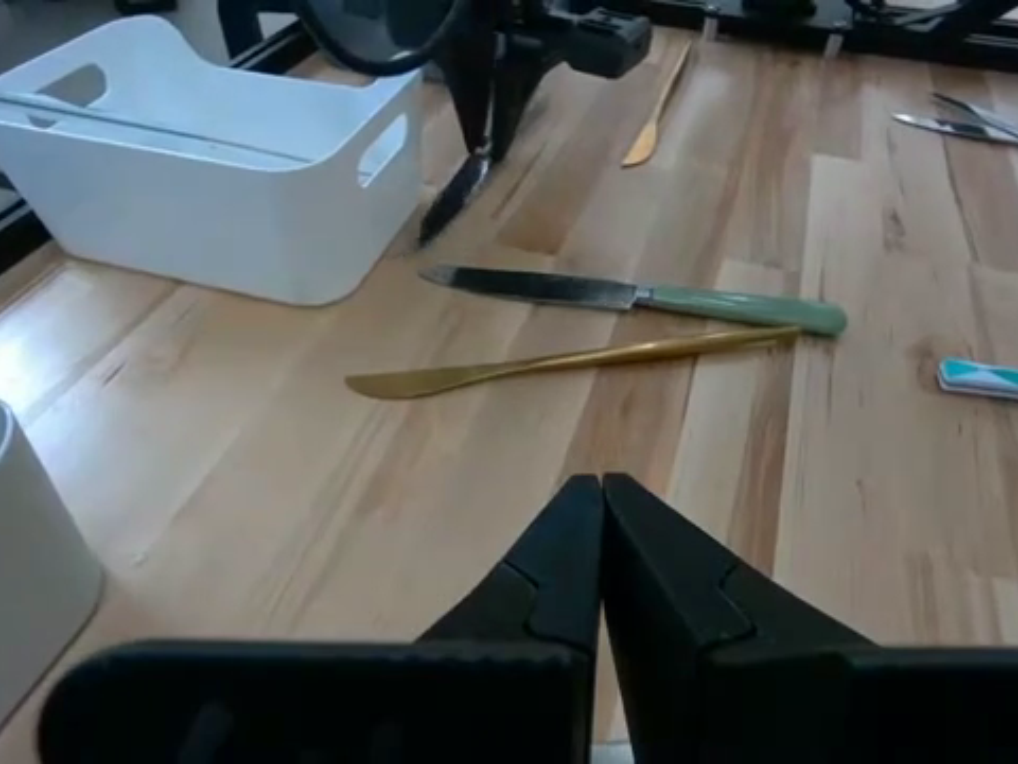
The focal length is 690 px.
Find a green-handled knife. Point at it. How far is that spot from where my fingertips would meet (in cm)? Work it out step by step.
Where the fingertips would meet: pixel (607, 510), depth ≈ 11.0 cm
Green-handled knife: pixel (518, 285), depth ≈ 35.4 cm
Ahead = object depth - fingertip depth = 35.4 - 11.0 = 24.4 cm
Right of the fingertips ≈ -2.3 cm
Down from the fingertips ≈ -7.3 cm
Total distance = sqrt(ahead^2 + right^2 + down^2) = sqrt(24.4^2 + (-2.3)^2 + (-7.3)^2) = 25.6 cm
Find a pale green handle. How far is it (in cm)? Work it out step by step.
Pixel: (730, 306)
Edges: (653, 294), (844, 321)
Size in pixels = sqrt((844 - 653)^2 + (321 - 294)^2) = 193 px
Real size ≈ 9.3 cm
Distance from the camera = focal length * real size / size in pixels = 690 * 9.3 / 193 = 33.2 cm
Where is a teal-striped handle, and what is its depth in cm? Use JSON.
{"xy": [970, 378], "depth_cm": 30.2}
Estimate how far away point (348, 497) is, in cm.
26.3
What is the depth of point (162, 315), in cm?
33.3
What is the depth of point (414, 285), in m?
0.354
